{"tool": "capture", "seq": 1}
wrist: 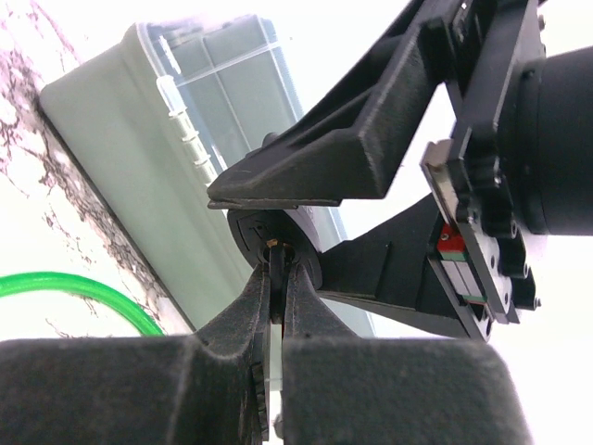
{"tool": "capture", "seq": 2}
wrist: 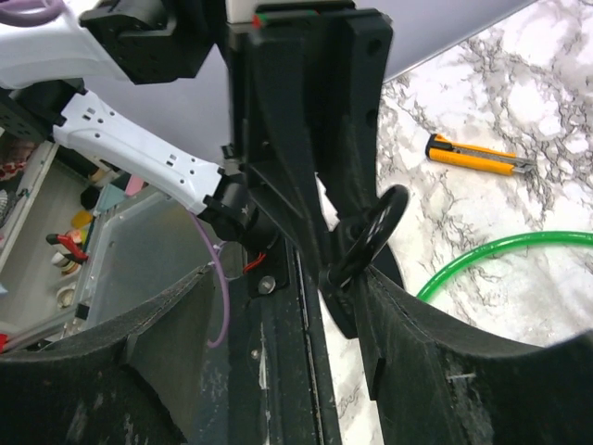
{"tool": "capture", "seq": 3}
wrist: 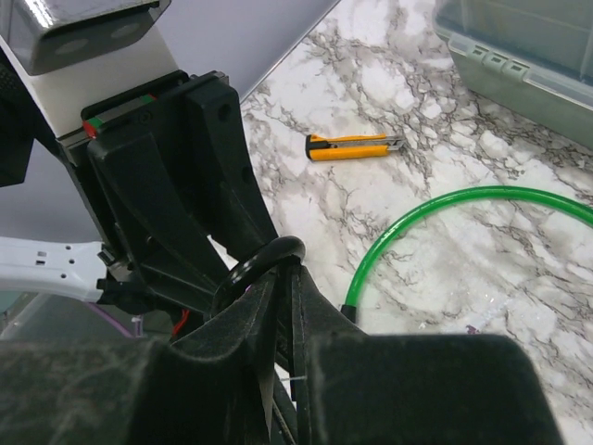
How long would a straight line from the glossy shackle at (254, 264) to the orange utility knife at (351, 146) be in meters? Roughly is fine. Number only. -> 0.39
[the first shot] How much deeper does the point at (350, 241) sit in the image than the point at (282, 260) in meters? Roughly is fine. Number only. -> 0.04
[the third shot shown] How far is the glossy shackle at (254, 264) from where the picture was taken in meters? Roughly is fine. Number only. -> 0.13
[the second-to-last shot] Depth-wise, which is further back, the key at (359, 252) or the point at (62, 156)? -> point at (62, 156)
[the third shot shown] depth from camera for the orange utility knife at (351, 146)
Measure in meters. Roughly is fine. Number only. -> 0.48
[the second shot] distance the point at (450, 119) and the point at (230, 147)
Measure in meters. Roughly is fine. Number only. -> 0.43
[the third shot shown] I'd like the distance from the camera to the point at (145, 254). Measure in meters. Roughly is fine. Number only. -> 0.18
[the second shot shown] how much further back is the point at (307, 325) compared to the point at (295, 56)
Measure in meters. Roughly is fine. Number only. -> 0.34
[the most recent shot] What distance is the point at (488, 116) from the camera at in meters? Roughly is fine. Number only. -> 0.42
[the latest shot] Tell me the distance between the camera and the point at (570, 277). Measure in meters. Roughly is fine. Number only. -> 0.33
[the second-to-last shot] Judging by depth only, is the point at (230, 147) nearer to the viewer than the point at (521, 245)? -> Yes
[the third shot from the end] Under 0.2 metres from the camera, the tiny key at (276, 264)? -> Yes
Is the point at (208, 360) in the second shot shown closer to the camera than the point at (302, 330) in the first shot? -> No
